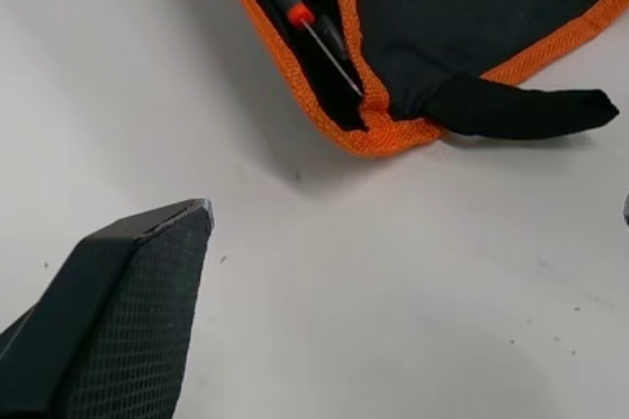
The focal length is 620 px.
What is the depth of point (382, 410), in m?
0.14
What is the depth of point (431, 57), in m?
0.21
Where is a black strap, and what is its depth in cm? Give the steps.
Position in the image: (473, 107)
Edges: (427, 102), (609, 120)
Apparent size = sqrt((609 - 427)^2 + (120 - 102)^2) = 183 px
Real size: about 5.7 cm
Depth = focal length * real size / apparent size = 620 * 5.7 / 183 = 19.3 cm
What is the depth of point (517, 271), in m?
0.17
